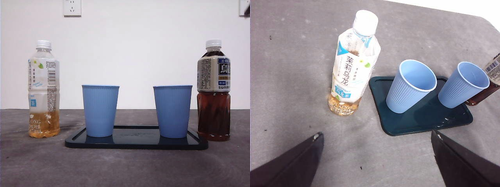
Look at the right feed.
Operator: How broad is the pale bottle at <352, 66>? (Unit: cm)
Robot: 6.1cm.
